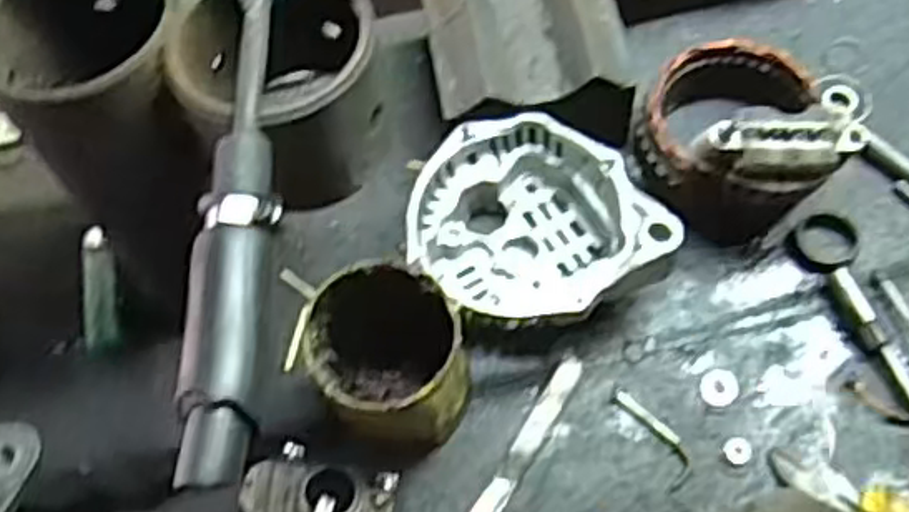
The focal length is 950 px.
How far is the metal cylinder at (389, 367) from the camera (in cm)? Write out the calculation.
Edge pixels: (387, 261), (389, 446)
Real size ~ 9.7 cm
Size in pixels = sqrt((389 - 387)**2 + (446 - 261)**2) = 185 px
Depth = focal length * real size / size in pixels = 950 * 9.7 / 185 = 49.8 cm
